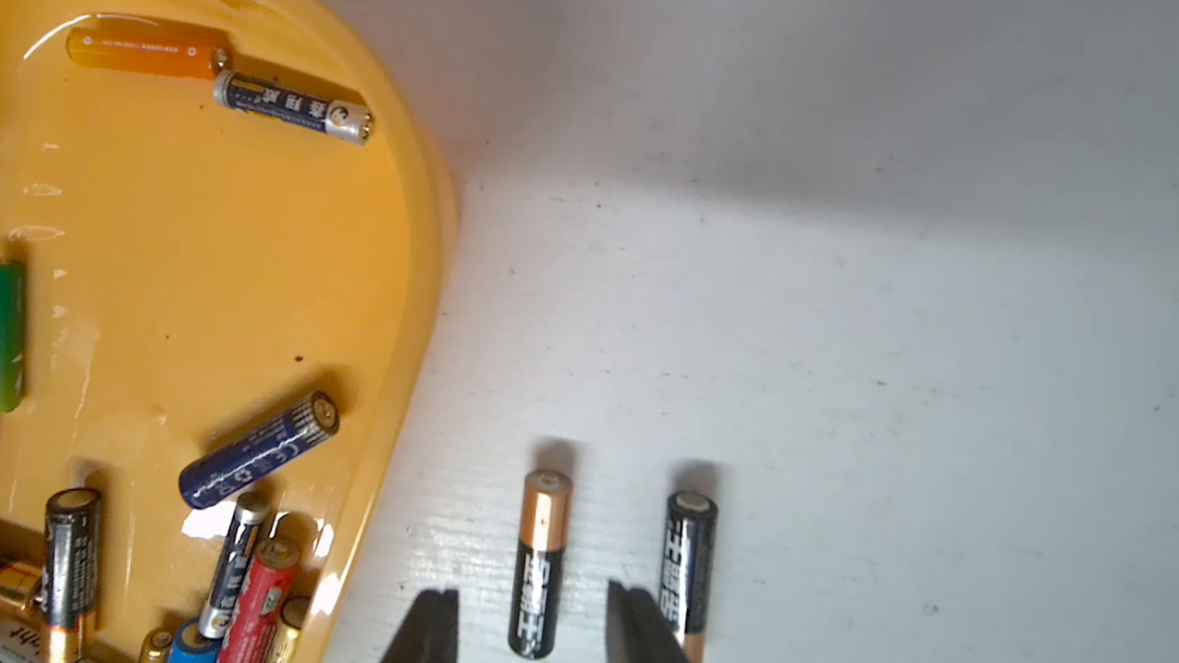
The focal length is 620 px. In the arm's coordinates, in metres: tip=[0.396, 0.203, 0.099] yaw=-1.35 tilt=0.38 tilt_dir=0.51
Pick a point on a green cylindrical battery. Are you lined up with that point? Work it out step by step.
Green cylindrical battery: at (2, 273)
Where the gripper would land: (558, 424)
Error right in the picture ≈ -0.164 m
Error up in the picture ≈ 0.040 m
Picture right, in the arm's axes = (cos(yaw), sin(yaw)) = (cos(-1.35), sin(-1.35)) = (0.219, -0.976)
Picture up, in the arm's axes = (-sin(yaw), cos(yaw)) = (0.976, 0.219)
Move = error right × picture right + error up × picture up = -0.164 × (0.219, -0.976) + 0.040 × (0.976, 0.219) = (0.003, 0.169) m
Goal = tip + move = (0.396, 0.203) + (0.003, 0.169) = (0.399, 0.372) m
Distance to move = √(0.003² + 0.169²) = 0.169 m
Lined up (within 0.02 m)? 0.169 ≥ 0.02, so no
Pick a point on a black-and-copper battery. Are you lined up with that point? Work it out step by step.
Black-and-copper battery: at (545, 484)
Where the gripper would land: (558, 424)
Error right in the picture ≈ -0.003 m
Error up in the picture ≈ -0.013 m
Picture right, in the arm's axes = (cos(yaw), sin(yaw)) = (cos(-1.35), sin(-1.35)) = (0.219, -0.976)
Picture up, in the arm's axes = (-sin(yaw), cos(yaw)) = (0.976, 0.219)
Move = error right × picture right + error up × picture up = -0.003 × (0.219, -0.976) + (-0.013) × (0.976, 0.219) = (-0.013, 0.000) m
Goal = tip + move = (0.396, 0.203) + (-0.013, 0.000) = (0.383, 0.203) m
Distance to move = √((-0.013)² + 0.000²) = 0.013 m
Lined up (within 0.02 m)? 0.013 < 0.02, so yes
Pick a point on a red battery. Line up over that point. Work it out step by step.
Red battery: at (274, 561)
Where the gripper would land: (558, 424)
Error right in the picture ≈ -0.083 m
Error up in the picture ≈ -0.039 m
Picture right, in the arm's axes = (cos(yaw), sin(yaw)) = (cos(-1.35), sin(-1.35)) = (0.219, -0.976)
Picture up, in the arm's axes = (-sin(yaw), cos(yaw)) = (0.976, 0.219)
Move = error right × picture right + error up × picture up = -0.083 × (0.219, -0.976) + (-0.039) × (0.976, 0.219) = (-0.056, 0.072) m
Goal = tip + move = (0.396, 0.203) + (-0.056, 0.072) = (0.340, 0.275) m
Distance to move = √((-0.056)² + 0.072²) = 0.091 m
Lined up before moving (within 0.02 m)? 0.091 ≥ 0.02, so no
